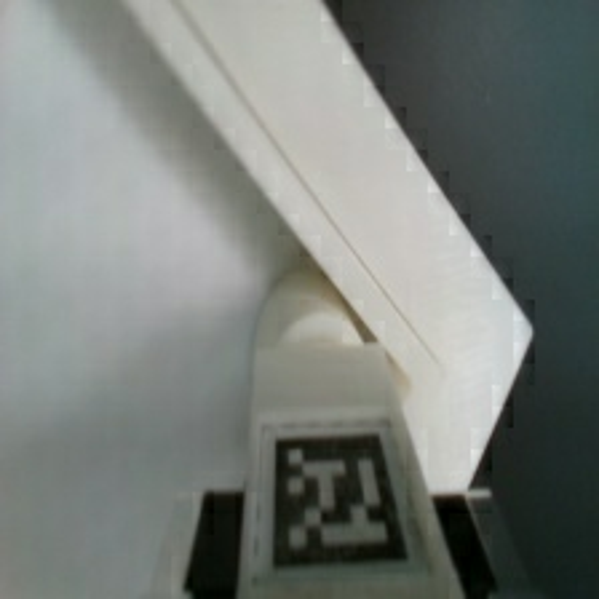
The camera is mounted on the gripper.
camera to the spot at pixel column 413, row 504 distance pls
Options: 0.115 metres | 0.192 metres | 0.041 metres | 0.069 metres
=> 0.069 metres
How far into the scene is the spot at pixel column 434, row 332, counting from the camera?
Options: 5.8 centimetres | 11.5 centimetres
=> 11.5 centimetres
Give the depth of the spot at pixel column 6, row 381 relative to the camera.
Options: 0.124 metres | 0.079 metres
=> 0.124 metres
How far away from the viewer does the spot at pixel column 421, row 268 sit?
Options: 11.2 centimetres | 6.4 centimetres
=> 11.2 centimetres
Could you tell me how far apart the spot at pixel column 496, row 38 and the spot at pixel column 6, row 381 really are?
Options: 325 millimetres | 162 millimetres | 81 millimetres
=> 162 millimetres
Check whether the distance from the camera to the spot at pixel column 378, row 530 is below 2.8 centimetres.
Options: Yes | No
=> No
